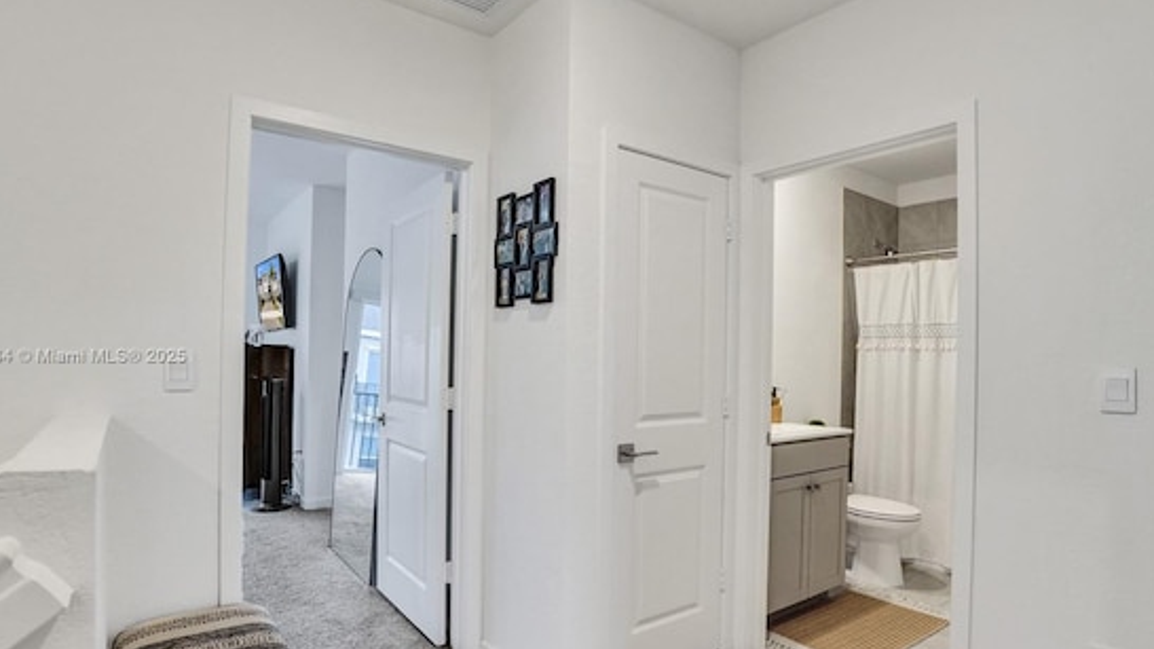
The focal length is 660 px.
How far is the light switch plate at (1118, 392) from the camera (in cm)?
177.8
